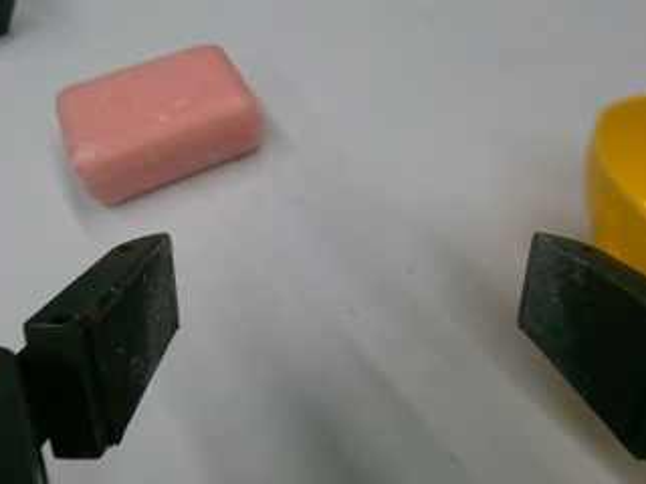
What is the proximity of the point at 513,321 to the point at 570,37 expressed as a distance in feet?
0.583

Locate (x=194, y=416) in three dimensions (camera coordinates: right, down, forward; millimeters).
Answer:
(-40, 55, 136)

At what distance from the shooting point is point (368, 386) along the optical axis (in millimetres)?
141

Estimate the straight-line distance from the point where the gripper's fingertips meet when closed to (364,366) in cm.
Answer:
4.7

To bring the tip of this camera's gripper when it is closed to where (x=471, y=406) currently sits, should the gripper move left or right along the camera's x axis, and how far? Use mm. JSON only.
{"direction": "right", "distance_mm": 40}

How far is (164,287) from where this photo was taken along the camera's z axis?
0.299 ft

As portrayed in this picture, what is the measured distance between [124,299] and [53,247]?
0.122 m

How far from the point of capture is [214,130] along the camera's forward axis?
6.86 inches

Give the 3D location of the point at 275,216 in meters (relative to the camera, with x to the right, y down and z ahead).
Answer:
(-0.019, -0.010, 0.177)

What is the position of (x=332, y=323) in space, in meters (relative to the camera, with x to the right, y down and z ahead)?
(0.003, 0.028, 0.152)

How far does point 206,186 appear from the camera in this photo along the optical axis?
0.185 metres

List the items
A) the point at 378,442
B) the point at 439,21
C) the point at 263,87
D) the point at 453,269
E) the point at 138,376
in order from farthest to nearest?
1. the point at 439,21
2. the point at 263,87
3. the point at 453,269
4. the point at 378,442
5. the point at 138,376

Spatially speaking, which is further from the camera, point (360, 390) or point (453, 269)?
point (453, 269)

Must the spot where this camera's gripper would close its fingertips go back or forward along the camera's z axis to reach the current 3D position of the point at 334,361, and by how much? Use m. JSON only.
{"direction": "forward", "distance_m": 0.032}

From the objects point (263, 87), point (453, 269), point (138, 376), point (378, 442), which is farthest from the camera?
point (263, 87)

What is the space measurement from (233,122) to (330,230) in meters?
0.059

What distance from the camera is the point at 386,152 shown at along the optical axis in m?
0.195

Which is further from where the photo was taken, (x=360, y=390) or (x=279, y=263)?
(x=279, y=263)

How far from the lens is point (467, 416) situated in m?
0.135

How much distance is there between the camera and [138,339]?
0.079 m

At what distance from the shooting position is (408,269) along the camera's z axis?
6.41 inches

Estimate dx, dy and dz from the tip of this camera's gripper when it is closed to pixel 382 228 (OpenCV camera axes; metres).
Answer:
(0.017, -0.012, 0.060)

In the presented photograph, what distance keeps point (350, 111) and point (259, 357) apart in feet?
0.406

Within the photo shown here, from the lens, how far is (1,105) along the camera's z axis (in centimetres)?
21.7

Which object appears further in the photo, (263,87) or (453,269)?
(263,87)

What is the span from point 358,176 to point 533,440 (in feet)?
0.374
